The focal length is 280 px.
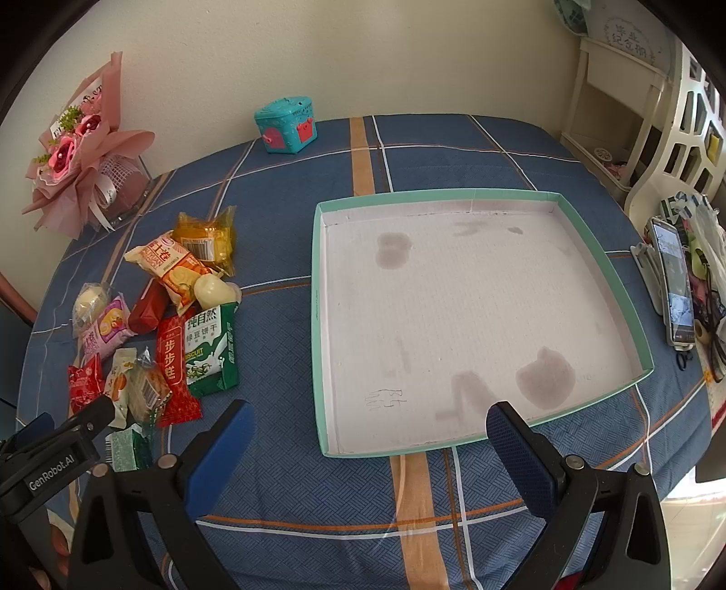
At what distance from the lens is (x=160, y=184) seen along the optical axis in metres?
0.416

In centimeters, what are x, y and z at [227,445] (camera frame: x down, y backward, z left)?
(4.1, -7.6, 4.6)

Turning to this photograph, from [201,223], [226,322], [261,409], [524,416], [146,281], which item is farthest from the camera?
[146,281]

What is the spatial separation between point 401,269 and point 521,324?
0.380 feet

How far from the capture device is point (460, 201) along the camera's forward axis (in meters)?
0.274

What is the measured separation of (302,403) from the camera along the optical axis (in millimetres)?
195

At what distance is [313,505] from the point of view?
15.6 centimetres

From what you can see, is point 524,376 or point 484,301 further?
point 484,301

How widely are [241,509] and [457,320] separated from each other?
0.733ft

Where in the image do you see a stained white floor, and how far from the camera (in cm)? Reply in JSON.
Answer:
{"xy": [548, 302], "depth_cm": 21.6}

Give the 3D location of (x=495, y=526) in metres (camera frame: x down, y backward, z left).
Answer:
(0.142, -0.137, -0.088)

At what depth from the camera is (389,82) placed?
372 mm

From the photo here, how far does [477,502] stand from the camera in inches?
5.88

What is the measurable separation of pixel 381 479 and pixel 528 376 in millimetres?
133

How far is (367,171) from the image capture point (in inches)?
12.78

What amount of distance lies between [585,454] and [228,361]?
296 mm

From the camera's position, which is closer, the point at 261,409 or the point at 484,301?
the point at 261,409

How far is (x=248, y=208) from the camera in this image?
0.311 m
